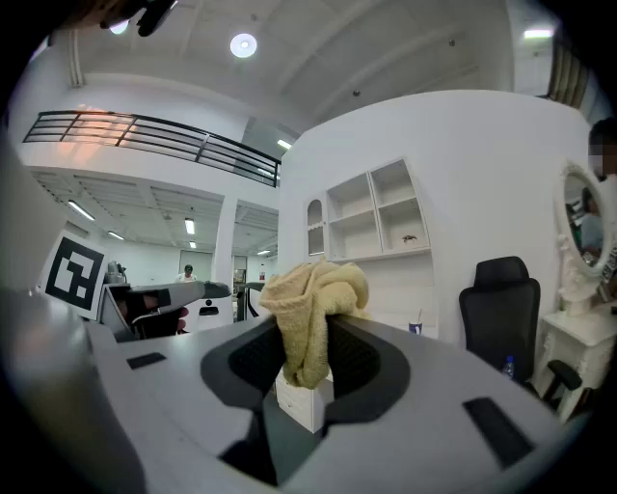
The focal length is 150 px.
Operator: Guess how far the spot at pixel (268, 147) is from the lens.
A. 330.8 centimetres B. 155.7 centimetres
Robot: A.
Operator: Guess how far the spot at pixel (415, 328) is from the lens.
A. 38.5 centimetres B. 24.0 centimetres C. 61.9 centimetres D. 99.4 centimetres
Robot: C.
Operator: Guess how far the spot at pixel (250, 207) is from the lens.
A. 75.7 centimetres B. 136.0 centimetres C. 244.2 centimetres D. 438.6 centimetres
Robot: C.
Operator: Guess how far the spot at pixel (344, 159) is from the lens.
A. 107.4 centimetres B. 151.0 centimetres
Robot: B.
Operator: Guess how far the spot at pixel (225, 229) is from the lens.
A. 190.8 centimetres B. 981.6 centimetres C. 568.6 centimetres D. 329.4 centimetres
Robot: A.
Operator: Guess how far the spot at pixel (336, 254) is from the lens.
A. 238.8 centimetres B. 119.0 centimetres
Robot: B.
